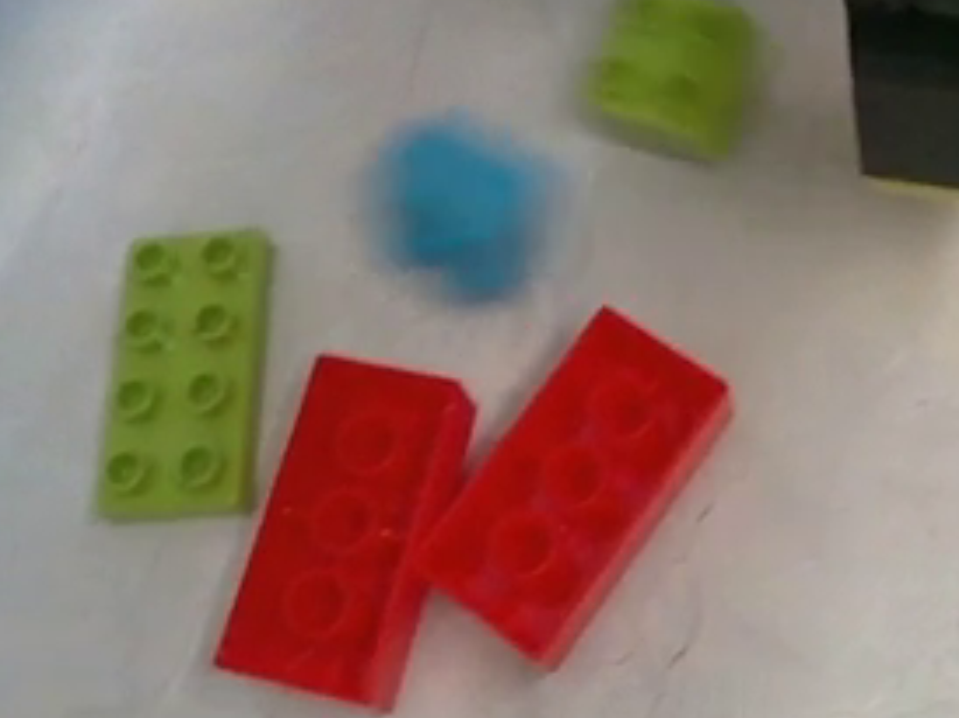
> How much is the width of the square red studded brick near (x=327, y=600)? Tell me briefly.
Just about 3.0 cm.
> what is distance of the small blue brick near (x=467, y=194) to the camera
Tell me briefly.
That's 30.0 cm.
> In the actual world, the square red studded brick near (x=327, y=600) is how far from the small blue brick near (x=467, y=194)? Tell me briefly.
Approximately 8.9 cm.
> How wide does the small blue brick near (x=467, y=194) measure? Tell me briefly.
Probably around 4.4 cm.
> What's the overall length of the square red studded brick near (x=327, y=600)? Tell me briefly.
Probably 6.3 cm.
